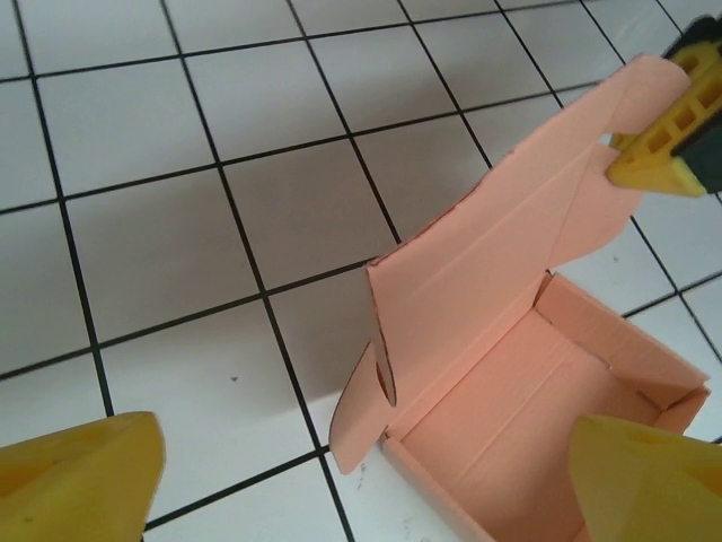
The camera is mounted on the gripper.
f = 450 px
Q1. how far forward along the tool axis is the paper box located at [485, 360] relative to the finger tips
(A) 169 mm
(B) 256 mm
A1. (A)

Q2. Must the jaws be moved left so they line up with the paper box located at [485, 360]?
(A) No
(B) Yes
A2. (A)

